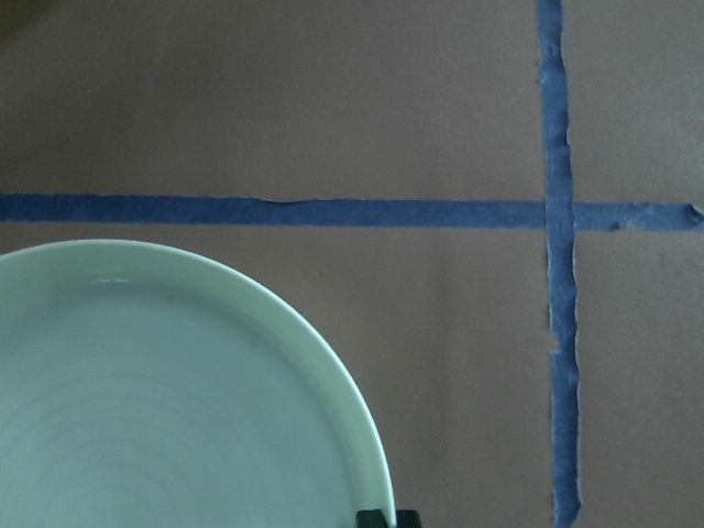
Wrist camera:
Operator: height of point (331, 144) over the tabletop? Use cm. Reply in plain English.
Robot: Measured up from the tabletop, point (331, 144) is at 0.0 centimeters.
